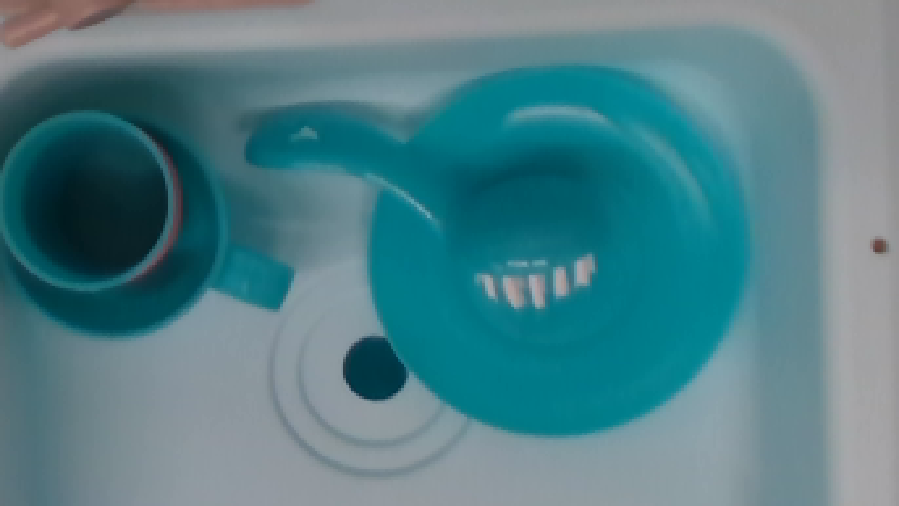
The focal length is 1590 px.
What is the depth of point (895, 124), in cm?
37.1
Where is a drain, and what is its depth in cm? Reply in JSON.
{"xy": [349, 397], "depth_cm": 44.4}
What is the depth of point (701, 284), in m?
0.421
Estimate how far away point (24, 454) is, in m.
0.422
